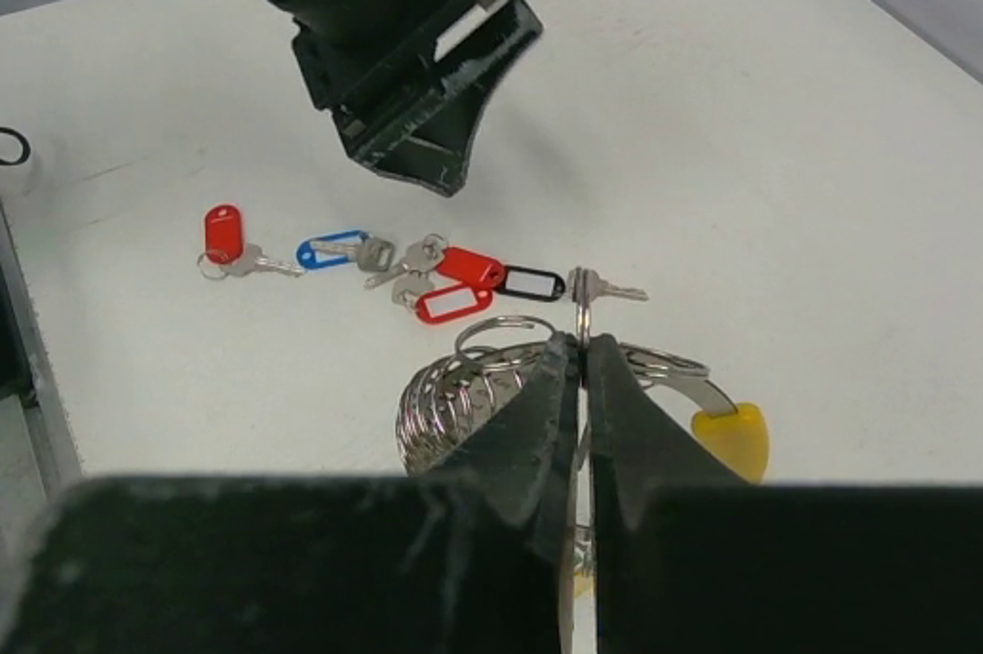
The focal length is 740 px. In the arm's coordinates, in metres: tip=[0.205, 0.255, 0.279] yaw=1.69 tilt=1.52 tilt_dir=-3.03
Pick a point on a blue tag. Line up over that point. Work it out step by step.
Blue tag: pixel (312, 261)
Spot straight below the gripper: (550, 615)
Offset right in the image ≈ -0.158 m
Offset up in the image ≈ 0.204 m
Image right, in the arm's axes = (cos(yaw), sin(yaw)) = (cos(1.69), sin(1.69)) = (-0.119, 0.993)
Image up, in the arm's axes = (-sin(yaw), cos(yaw)) = (-0.993, -0.119)
Move = offset right × image right + offset up × image up = -0.158 × (-0.119, 0.993) + 0.204 × (-0.993, -0.119) = (-0.184, -0.181) m
Target = tip + move = (0.205, 0.255) + (-0.184, -0.181) = (0.021, 0.074) m
Distance to move = √((-0.184)² + (-0.181)²) = 0.258 m
Lined up before moving (within 0.02 m)? 0.258 ≥ 0.02, so no
